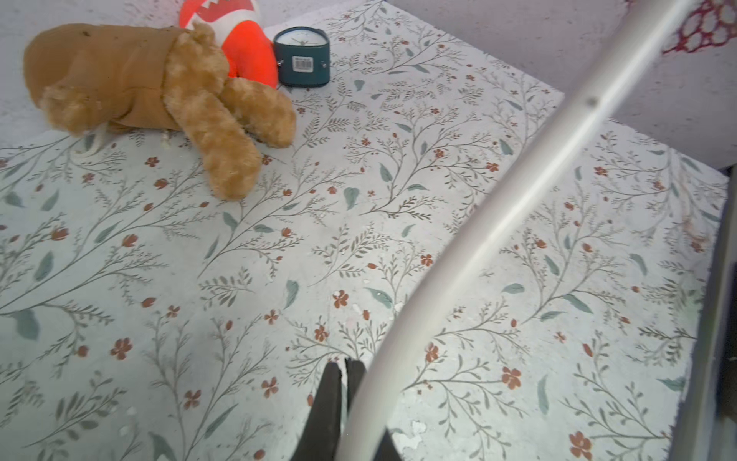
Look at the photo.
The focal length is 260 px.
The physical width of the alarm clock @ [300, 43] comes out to 8.1 cm.
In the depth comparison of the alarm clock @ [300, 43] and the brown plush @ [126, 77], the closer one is the brown plush.
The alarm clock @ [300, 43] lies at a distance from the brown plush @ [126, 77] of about 22.3 cm.
